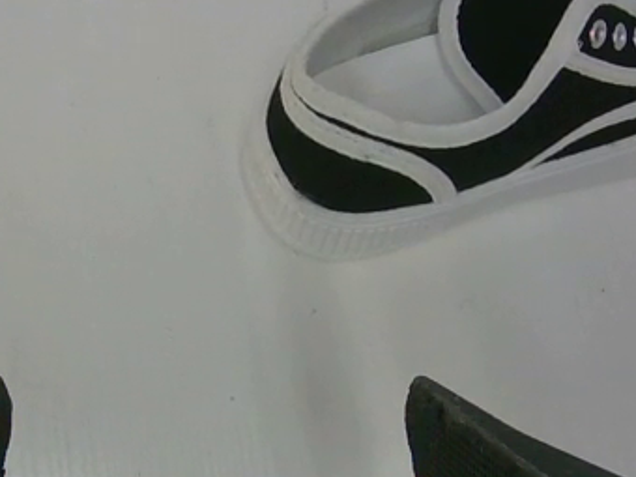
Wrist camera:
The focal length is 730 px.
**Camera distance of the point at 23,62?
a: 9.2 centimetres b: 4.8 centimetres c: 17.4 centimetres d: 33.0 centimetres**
d

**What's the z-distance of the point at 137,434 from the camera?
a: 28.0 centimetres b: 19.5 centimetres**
a

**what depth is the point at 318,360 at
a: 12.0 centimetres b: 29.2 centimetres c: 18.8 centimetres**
b

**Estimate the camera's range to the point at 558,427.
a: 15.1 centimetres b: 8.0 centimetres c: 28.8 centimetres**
c

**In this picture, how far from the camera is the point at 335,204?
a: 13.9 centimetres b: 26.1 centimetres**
b

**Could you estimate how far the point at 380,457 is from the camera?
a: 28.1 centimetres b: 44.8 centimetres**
a

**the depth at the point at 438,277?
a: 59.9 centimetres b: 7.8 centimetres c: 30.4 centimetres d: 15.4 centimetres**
c

